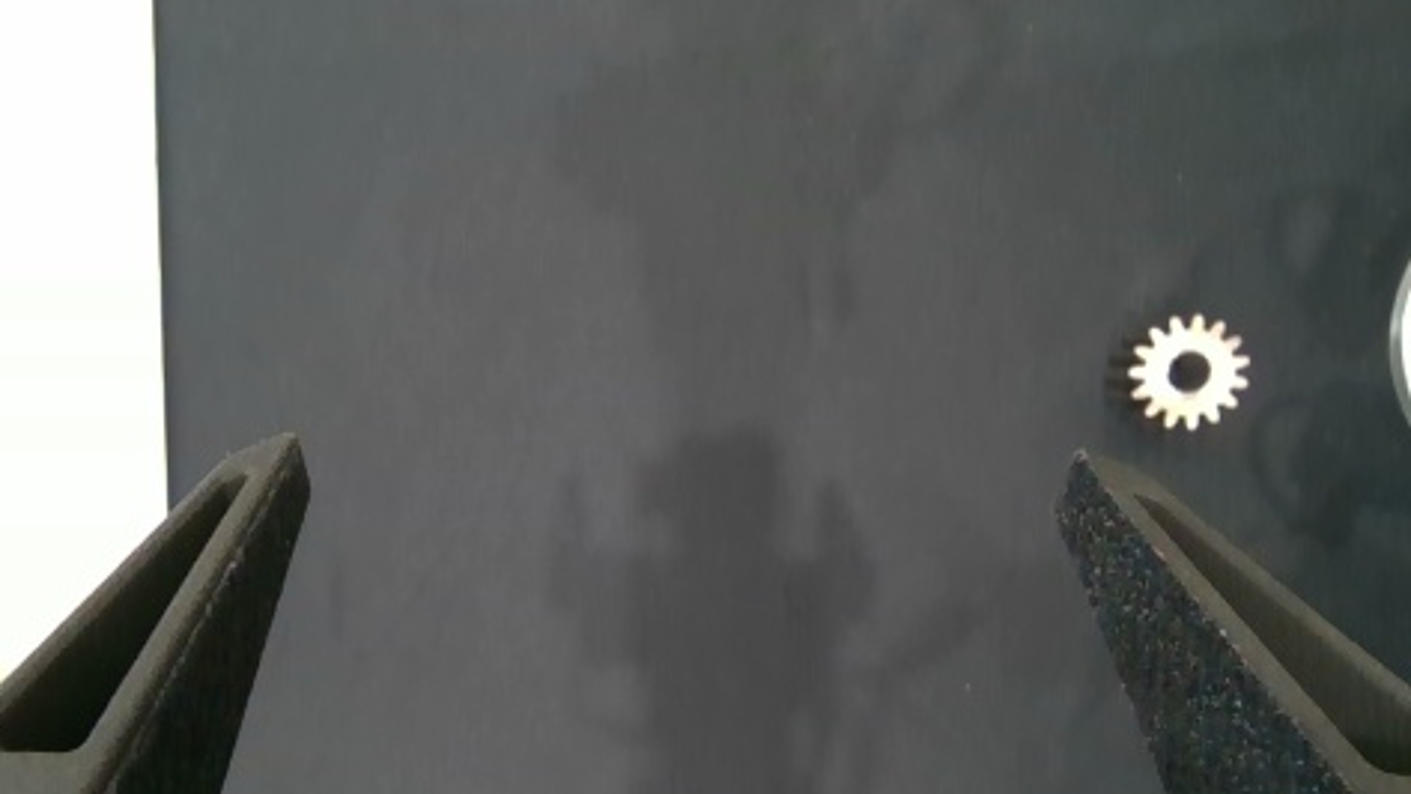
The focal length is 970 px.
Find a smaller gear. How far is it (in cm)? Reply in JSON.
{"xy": [1188, 365], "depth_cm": 36.9}
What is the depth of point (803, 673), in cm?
41.4
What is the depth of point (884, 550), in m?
0.405
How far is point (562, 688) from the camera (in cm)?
42.8
